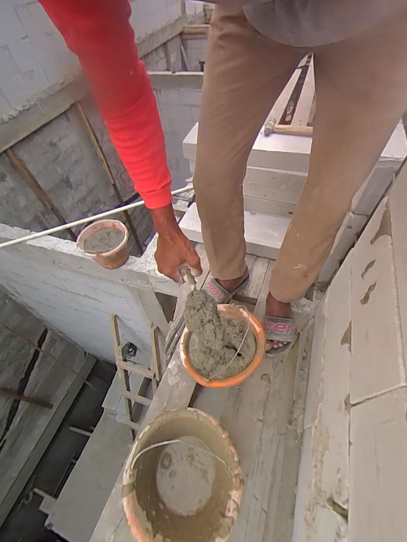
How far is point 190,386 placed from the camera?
80.0 centimetres

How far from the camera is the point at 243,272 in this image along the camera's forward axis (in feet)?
3.112

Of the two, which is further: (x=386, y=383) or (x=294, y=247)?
(x=294, y=247)

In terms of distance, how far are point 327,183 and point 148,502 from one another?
2.714 feet

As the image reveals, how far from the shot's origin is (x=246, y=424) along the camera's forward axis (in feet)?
2.409

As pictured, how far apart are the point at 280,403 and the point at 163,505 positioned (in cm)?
93.1

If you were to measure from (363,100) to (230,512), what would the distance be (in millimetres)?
832

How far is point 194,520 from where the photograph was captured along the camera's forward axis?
1.894 ft

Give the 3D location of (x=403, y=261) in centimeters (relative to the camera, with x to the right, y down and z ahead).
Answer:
(34.5, -1.7, 42.6)

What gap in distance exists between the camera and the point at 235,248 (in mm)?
832

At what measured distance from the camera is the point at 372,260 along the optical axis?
55.3cm

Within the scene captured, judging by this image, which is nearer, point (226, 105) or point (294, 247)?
point (226, 105)

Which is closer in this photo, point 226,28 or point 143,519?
point 226,28

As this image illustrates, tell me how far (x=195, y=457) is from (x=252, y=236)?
2.720 feet

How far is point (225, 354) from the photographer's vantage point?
74.3cm

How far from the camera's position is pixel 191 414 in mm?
614

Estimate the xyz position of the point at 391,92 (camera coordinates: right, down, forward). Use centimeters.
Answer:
(30.7, -29.2, 40.3)

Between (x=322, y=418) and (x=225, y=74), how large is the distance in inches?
32.48

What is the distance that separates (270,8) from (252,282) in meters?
0.835

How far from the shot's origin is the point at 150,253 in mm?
1426

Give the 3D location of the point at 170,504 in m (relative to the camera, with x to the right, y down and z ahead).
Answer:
(-0.080, 0.571, 0.603)

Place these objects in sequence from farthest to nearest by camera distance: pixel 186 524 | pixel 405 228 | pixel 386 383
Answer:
pixel 186 524, pixel 405 228, pixel 386 383

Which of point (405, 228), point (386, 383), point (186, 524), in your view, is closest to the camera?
point (386, 383)
